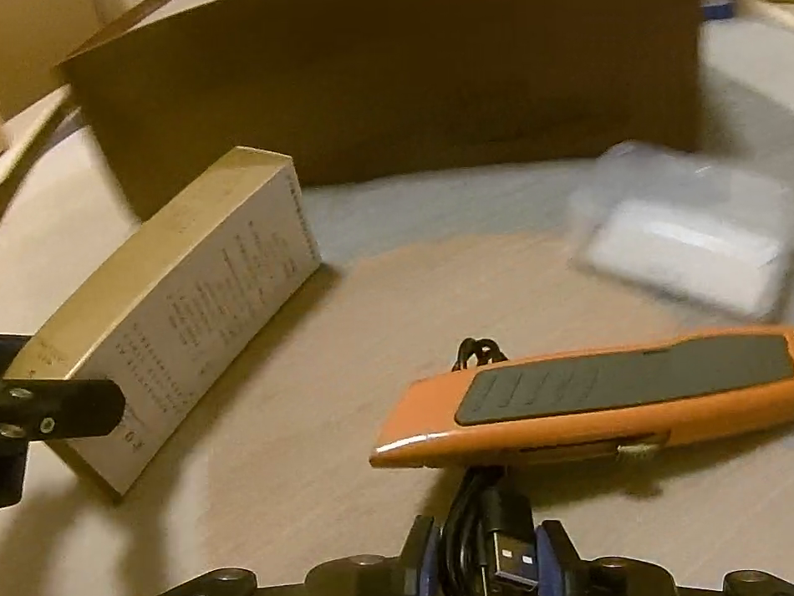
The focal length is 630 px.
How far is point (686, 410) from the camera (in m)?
0.172
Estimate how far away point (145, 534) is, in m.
0.197
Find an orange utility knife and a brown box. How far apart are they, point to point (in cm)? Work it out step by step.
Orange utility knife: pixel (704, 384), depth ≈ 17.6 cm
Brown box: pixel (374, 45), depth ≈ 25.8 cm
Difference in the image plane ≈ 19.6 cm
Depth difference = 25.8 - 17.6 = 8.2 cm
Total distance = √(difference in the image plane² + depth difference²) = √(19.6² + 8.2²) = 21.2 cm
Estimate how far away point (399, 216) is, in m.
0.292
